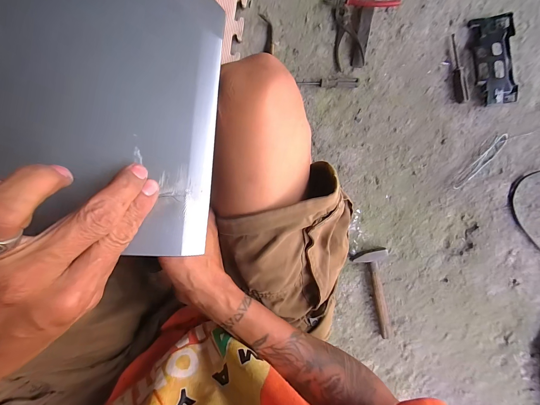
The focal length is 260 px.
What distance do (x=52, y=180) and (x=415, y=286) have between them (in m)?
0.74

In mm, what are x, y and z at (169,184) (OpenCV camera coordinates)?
(-80, -14, 204)

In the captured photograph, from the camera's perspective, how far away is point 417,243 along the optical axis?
2.112ft

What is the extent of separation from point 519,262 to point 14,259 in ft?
3.06

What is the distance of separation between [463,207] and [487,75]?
316 millimetres

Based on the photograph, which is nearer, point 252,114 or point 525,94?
point 252,114

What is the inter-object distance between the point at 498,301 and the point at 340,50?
745 mm

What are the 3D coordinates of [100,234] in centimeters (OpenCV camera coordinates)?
(-10.2, 2.0, 15.4)

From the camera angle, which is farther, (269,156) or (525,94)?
(525,94)

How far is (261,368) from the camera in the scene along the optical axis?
9.02 inches

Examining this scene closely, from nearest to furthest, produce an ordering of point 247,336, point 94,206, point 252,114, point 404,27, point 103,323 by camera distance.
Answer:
point 94,206, point 252,114, point 247,336, point 103,323, point 404,27

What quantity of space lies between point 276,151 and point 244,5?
556 mm

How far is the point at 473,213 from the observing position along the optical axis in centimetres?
63.9

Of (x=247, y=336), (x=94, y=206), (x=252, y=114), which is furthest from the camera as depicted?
(x=247, y=336)

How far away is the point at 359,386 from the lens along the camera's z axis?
0.26 m

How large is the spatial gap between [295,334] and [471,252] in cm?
61.2

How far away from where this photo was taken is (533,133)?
0.63 metres

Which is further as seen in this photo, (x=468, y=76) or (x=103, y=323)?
(x=468, y=76)

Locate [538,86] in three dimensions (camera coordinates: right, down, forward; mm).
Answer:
(653, -282, 620)

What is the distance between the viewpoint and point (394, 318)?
0.65 meters

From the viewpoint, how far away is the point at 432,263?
2.121 ft

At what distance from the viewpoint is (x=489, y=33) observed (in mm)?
602

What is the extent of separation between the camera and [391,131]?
0.63 metres
